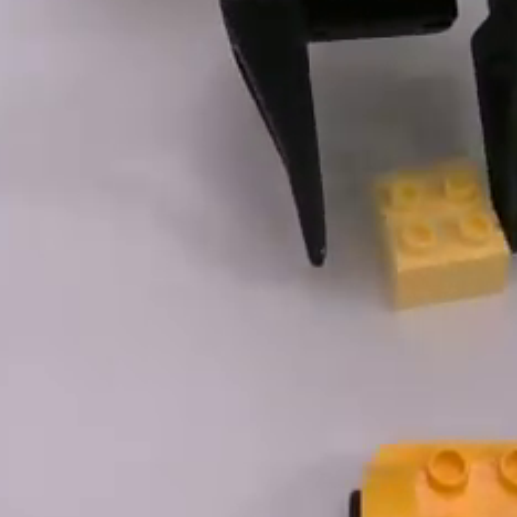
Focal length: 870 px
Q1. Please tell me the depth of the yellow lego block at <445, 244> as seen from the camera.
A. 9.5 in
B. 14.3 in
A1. A

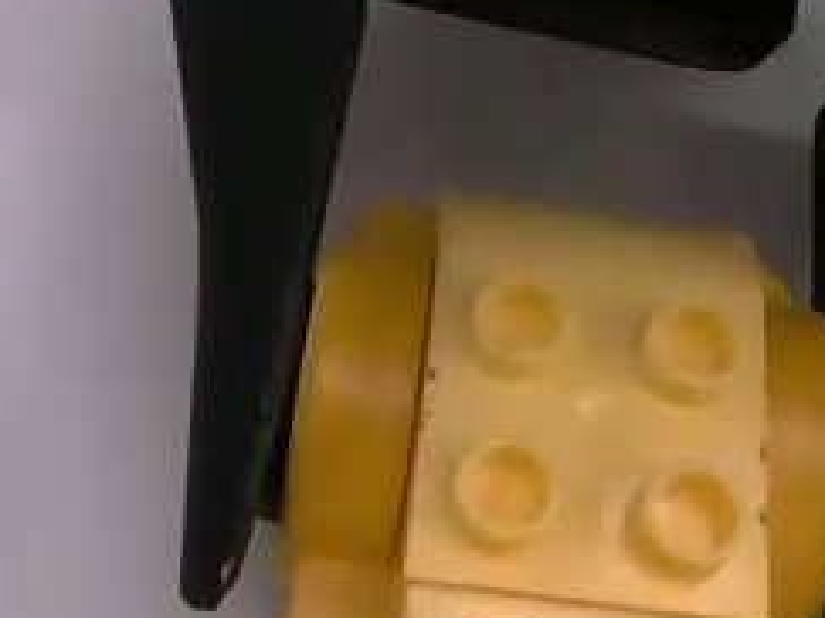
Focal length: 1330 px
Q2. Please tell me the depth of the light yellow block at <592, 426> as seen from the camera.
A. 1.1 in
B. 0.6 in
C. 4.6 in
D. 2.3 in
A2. C

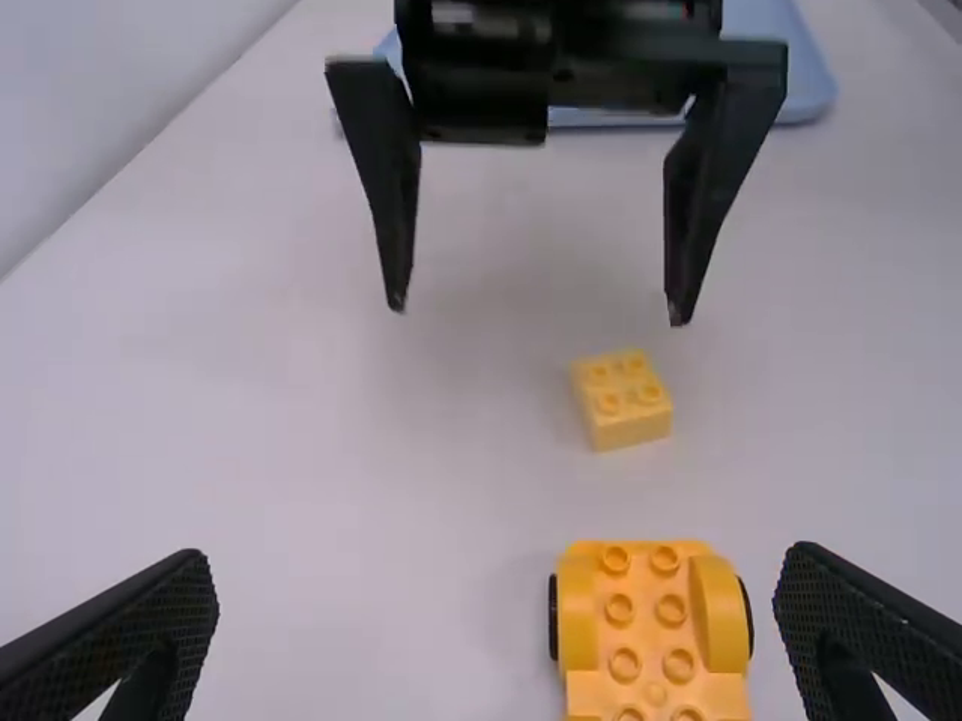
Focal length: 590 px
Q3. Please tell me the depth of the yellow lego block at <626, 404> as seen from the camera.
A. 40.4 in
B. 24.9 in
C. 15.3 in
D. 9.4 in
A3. D

